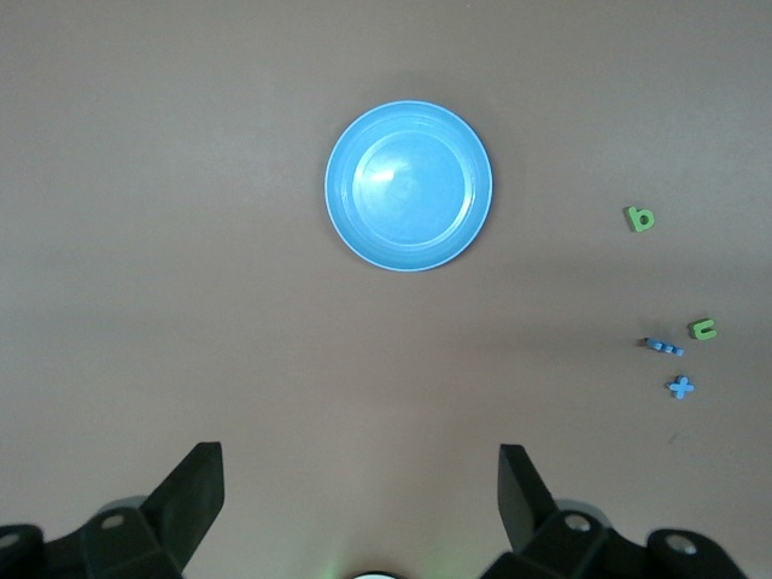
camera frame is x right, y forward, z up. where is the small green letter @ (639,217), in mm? (302, 560, 93)
